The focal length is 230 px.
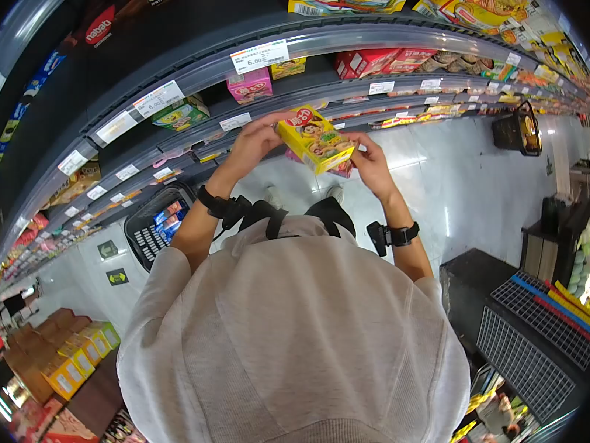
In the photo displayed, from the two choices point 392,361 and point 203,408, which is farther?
point 392,361

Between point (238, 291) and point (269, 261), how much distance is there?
0.265 ft

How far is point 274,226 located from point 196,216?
19.9 cm

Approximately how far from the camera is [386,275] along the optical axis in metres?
0.303

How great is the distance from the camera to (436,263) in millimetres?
1784

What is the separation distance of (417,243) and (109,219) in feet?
6.547

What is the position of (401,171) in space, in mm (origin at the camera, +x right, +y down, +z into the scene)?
(836, -390, 1608)

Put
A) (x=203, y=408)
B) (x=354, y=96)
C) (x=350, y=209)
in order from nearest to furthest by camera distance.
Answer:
1. (x=203, y=408)
2. (x=354, y=96)
3. (x=350, y=209)

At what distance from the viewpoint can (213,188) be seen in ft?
1.191

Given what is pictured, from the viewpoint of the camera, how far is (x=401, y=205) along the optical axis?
1.288 ft

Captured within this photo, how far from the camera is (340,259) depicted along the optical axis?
33.4 centimetres

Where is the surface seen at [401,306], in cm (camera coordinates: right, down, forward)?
(12.9, 10.1, 23.8)

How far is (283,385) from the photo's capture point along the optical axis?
13.8 cm

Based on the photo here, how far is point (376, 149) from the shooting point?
0.397 metres

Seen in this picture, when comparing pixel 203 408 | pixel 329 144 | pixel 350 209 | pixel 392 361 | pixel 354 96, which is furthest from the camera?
pixel 350 209

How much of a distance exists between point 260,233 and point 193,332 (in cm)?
34.9

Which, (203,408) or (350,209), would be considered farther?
(350,209)

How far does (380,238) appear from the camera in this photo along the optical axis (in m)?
0.430

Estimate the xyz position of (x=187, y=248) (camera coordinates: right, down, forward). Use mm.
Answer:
(-188, 47, 366)

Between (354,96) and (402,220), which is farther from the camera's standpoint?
(354,96)

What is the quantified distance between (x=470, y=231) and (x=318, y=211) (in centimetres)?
194.1

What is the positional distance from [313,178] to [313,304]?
1338mm

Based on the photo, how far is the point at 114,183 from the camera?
0.567 m
